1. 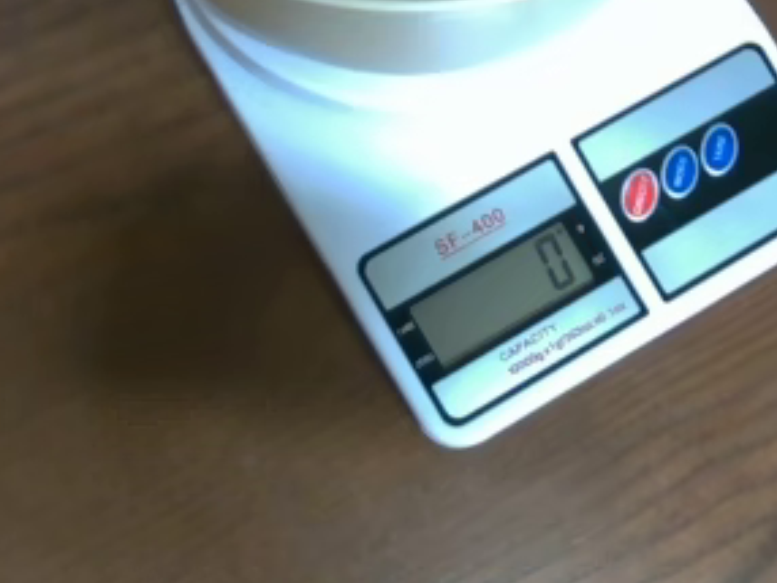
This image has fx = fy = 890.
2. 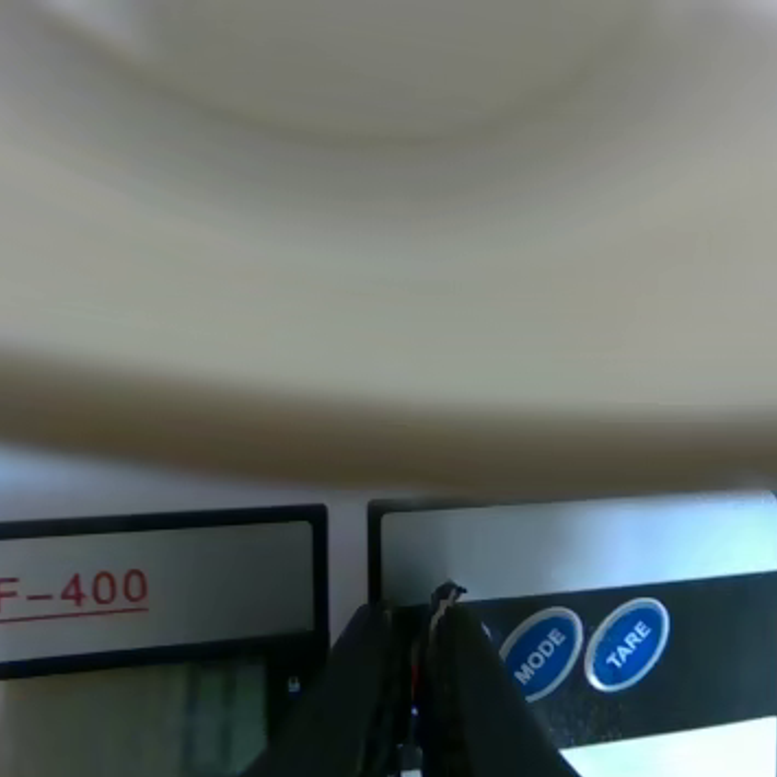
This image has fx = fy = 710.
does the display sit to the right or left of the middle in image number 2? left
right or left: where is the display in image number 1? right
